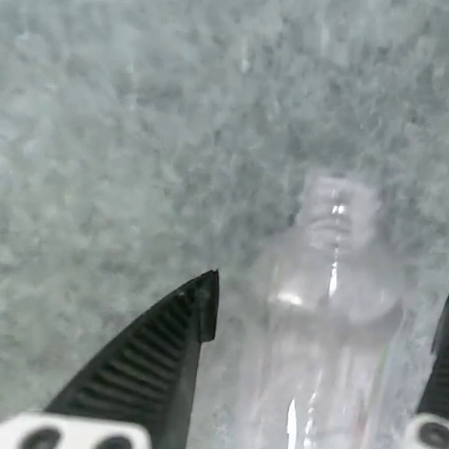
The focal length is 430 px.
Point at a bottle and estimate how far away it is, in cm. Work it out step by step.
Position in the image: (326, 284)
Endpoints: (257, 306), (401, 324)
Span in the image = √((401 − 257)² + (324 − 306)²) = 145 px
Real span ≈ 4.8 cm
Depth = focal length × real span / span in the image = 430 × 4.8 / 145 = 14.2 cm
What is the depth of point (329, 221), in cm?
13.0
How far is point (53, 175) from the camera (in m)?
0.121
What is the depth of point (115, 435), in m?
0.075
